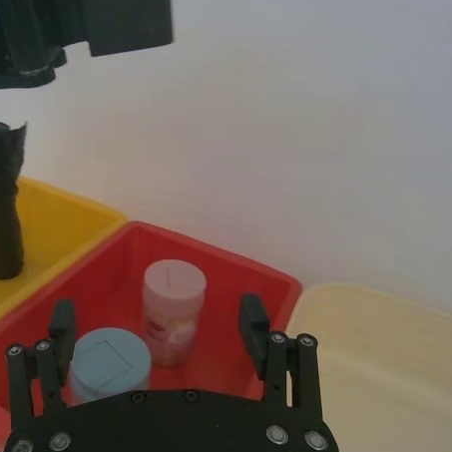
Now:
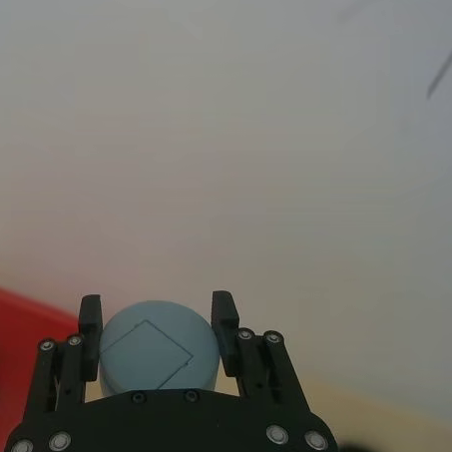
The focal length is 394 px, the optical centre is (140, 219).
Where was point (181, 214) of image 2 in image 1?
[367, 135]
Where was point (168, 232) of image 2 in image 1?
[346, 157]
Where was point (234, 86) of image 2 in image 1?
out of view
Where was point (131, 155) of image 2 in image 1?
[315, 71]
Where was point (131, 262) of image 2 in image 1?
[293, 191]
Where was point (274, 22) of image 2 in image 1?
out of view
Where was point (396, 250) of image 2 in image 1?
out of view
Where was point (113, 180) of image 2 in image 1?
[287, 100]
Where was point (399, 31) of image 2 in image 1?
out of view
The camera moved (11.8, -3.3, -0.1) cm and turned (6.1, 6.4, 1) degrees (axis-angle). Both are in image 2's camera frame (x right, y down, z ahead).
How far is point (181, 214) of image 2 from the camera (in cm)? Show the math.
Same point in image 1: (367, 135)
Lens distortion: small
With the camera's turn undone = (367, 135) rotated by (-6.1, -6.4, -1) degrees = (308, 178)
Parallax in x = 308 - 181 = 127 px
Pixels from centre = 308 - 140 = 168 px
Depth = (focal length * move right - pixels from centre * move ahead) / parallax = (394 * 11.8 - 168 * (-0.1)) / 127 = (4649.2 - (-16.8)) / 127 = 4666 / 127 = 36.7 cm
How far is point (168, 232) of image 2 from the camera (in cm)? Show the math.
Same point in image 1: (346, 157)
Lens distortion: small
With the camera's turn undone = (346, 157) rotated by (-6.1, -6.4, -1) degrees = (290, 198)
Parallax in x = 290 - 168 = 122 px
Pixels from centre = 290 - 140 = 150 px
Depth = (focal length * move right - pixels from centre * move ahead) / parallax = (394 * 11.8 - 150 * (-0.1)) / 122 = (4649.2 - (-15)) / 122 = 4664.2 / 122 = 38.2 cm
